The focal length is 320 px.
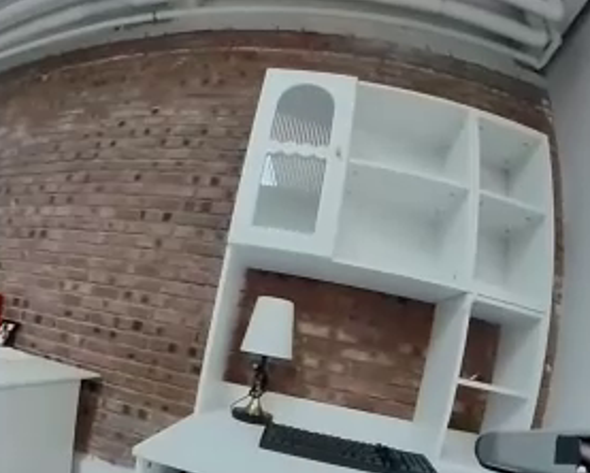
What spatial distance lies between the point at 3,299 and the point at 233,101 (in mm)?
1469

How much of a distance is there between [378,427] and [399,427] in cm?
7.8

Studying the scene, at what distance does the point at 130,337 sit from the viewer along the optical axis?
115.0 centimetres

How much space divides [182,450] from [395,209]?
42.21 inches

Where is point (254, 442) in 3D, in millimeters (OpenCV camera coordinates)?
(-86, 471, 637)

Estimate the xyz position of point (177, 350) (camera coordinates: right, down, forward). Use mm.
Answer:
(-453, 423, 1134)

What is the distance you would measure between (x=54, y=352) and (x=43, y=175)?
0.93 m

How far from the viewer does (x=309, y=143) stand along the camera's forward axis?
3.435 ft

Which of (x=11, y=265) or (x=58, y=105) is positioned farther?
(x=58, y=105)

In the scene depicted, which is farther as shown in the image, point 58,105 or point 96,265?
point 58,105

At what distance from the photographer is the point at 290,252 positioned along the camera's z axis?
0.93 metres

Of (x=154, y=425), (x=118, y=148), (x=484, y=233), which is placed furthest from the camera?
(x=118, y=148)

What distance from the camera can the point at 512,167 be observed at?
128.3 centimetres

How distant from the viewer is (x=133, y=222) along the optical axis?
132.3 cm

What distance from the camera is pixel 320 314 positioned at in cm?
117.9

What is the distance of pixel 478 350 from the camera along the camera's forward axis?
1.11 meters

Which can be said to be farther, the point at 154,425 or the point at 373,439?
the point at 154,425

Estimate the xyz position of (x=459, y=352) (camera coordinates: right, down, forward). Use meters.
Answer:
(0.475, 0.297, 0.842)

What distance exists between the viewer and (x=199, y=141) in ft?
4.75

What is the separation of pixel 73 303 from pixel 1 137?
50.61 inches

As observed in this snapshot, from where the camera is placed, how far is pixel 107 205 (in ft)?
4.46

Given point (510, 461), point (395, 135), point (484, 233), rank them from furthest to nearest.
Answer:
1. point (395, 135)
2. point (484, 233)
3. point (510, 461)

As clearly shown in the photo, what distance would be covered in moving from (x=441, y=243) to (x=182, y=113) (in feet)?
4.05
